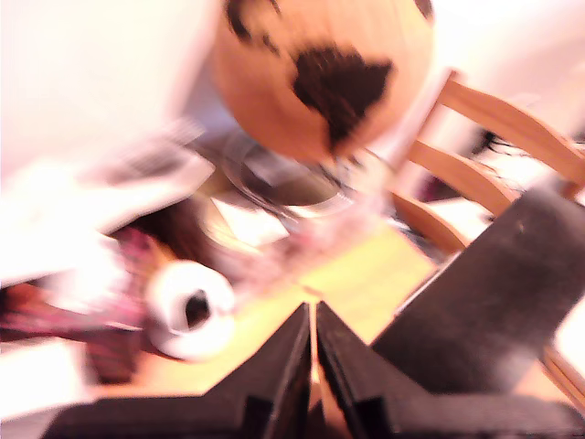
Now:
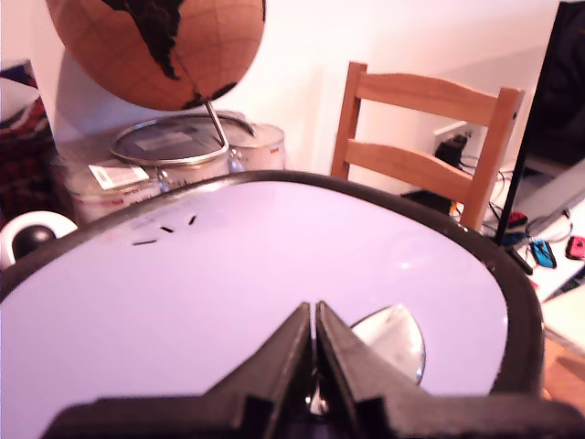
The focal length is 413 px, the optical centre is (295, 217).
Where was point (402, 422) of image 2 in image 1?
on the gripper
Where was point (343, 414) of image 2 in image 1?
on the gripper
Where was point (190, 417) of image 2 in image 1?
on the gripper
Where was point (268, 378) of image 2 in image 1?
on the gripper
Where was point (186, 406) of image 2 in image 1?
on the gripper
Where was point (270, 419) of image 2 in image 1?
on the gripper
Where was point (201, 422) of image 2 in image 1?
on the gripper
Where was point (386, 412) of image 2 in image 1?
on the gripper
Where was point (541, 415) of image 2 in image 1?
on the gripper
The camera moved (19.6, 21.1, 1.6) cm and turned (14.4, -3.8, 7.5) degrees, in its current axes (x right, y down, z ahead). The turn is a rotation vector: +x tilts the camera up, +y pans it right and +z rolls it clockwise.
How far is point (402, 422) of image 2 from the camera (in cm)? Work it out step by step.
Same point in image 1: it moves with the camera, so can't triangulate
Estimated depth ≈ 5.2 cm
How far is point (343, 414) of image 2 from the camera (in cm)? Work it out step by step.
Same point in image 1: it moves with the camera, so can't triangulate
Estimated depth ≈ 8.5 cm
